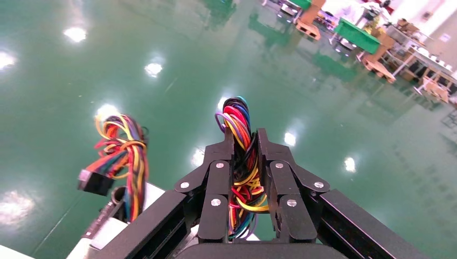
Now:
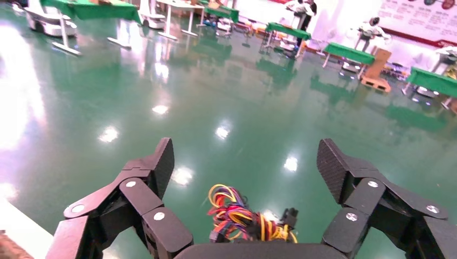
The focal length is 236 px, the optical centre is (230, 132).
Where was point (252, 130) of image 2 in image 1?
[185, 67]
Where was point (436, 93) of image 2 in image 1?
[354, 45]
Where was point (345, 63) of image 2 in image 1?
[284, 5]
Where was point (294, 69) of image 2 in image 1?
[233, 3]
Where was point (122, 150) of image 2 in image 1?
[19, 81]
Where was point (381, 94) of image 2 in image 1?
[312, 41]
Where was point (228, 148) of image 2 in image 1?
[157, 85]
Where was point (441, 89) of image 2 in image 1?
[358, 42]
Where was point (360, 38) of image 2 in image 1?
out of view
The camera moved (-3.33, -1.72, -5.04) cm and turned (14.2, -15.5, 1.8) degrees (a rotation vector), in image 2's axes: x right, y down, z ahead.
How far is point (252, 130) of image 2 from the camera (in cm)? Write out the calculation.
Match in image 1: (185, 67)
Lens distortion: small
Without the rotation = (185, 67) rotated by (-14.2, 15.5, -1.8) degrees = (249, 128)
Shift in x = 249 − 252 = -3 px, too small to triangulate
Depth by eye ≈ 228.8 cm
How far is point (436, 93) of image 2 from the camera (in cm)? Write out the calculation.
Match in image 1: (354, 45)
Lens distortion: small
Without the rotation = (354, 45) rotated by (-14.2, 15.5, -1.8) degrees = (436, 91)
Shift in y = 91 − 93 = -2 px, too small to triangulate
Depth by eye ≈ 431.6 cm
